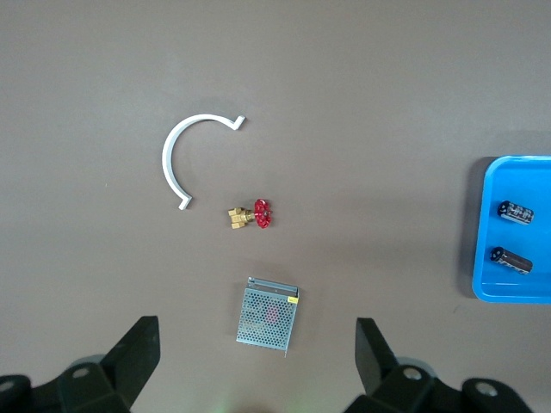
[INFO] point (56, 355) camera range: 69.1 centimetres
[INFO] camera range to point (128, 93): 59.4 centimetres
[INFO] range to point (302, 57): 57.1 centimetres
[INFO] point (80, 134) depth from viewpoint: 61.0 centimetres
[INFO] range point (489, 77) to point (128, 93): 62.9 centimetres
